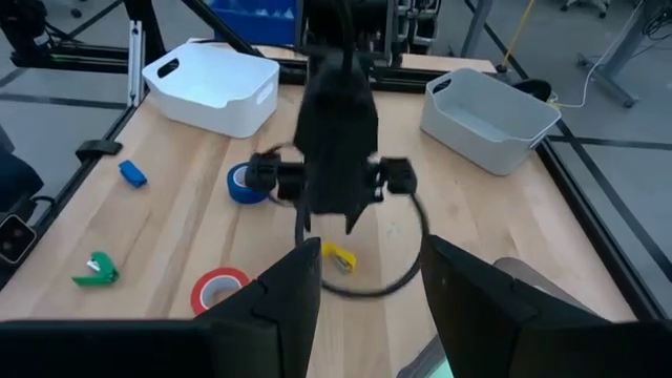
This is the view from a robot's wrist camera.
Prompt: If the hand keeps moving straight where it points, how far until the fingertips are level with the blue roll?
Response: 0.337 metres.

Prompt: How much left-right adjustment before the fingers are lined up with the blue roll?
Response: Left 0.149 metres.

